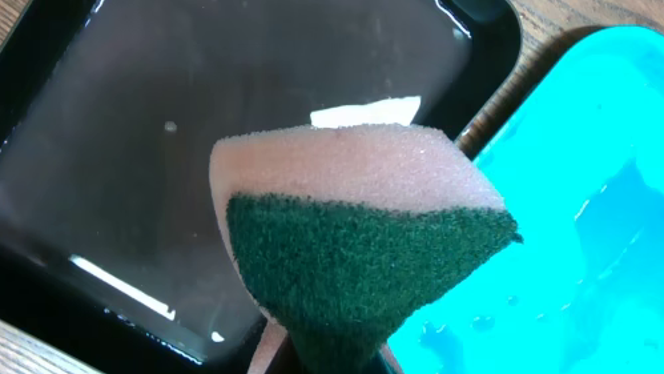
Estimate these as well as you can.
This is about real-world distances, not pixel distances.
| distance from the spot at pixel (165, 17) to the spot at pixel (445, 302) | 233 mm. |
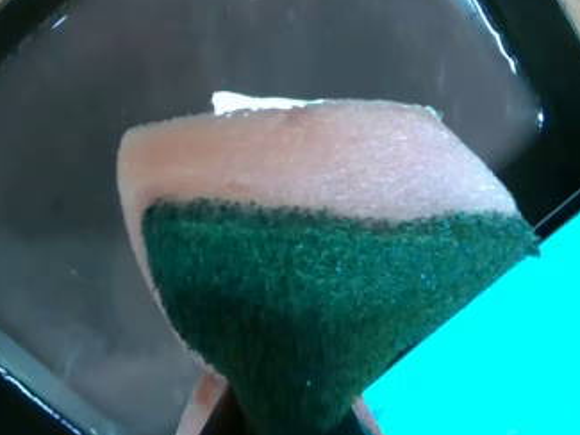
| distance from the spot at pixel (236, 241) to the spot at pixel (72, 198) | 172 mm. |
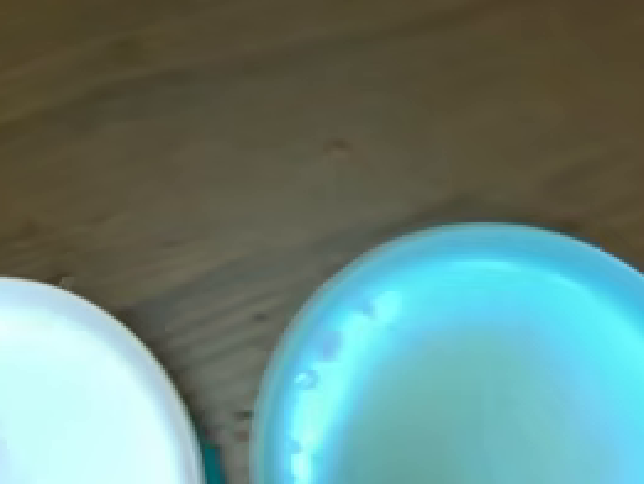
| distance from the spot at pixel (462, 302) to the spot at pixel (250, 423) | 100 mm. |
